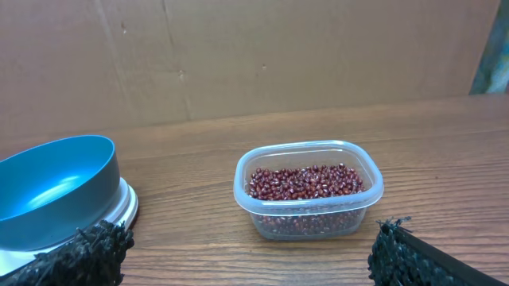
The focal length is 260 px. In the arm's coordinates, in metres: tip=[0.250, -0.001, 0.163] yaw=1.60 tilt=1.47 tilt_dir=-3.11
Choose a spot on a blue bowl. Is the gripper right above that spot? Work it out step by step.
Blue bowl: pixel (60, 177)
Where the gripper would land: below the picture
Offset right in the picture ≈ -0.292 m
Offset up in the picture ≈ 0.230 m
Picture right, in the arm's axes = (cos(yaw), sin(yaw)) = (cos(1.60), sin(1.60)) = (-0.029, 1.000)
Picture up, in the arm's axes = (-sin(yaw), cos(yaw)) = (-1.000, -0.029)
Move = offset right × picture right + offset up × picture up = -0.292 × (-0.029, 1.000) + 0.230 × (-1.000, -0.029) = (-0.222, -0.299) m
New position = tip + move = (0.250, -0.001) + (-0.222, -0.299) = (0.028, -0.300) m
Length of the move = √((-0.222)² + (-0.299)²) = 0.372 m
Lined up (within 0.02 m)? 0.372 ≥ 0.02, so no
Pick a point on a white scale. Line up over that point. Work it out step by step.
White scale: pixel (121, 211)
Where the gripper would land: below the picture
Offset right in the picture ≈ -0.186 m
Offset up in the picture ≈ 0.177 m
Picture right, in the arm's axes = (cos(yaw), sin(yaw)) = (cos(1.60), sin(1.60)) = (-0.029, 1.000)
Picture up, in the arm's axes = (-sin(yaw), cos(yaw)) = (-1.000, -0.029)
Move = offset right × picture right + offset up × picture up = -0.186 × (-0.029, 1.000) + 0.177 × (-1.000, -0.029) = (-0.172, -0.191) m
New position = tip + move = (0.250, -0.001) + (-0.172, -0.191) = (0.078, -0.192) m
Length of the move = √((-0.172)² + (-0.191)²) = 0.257 m
Lined up already (within 0.02 m)? 0.257 ≥ 0.02, so no
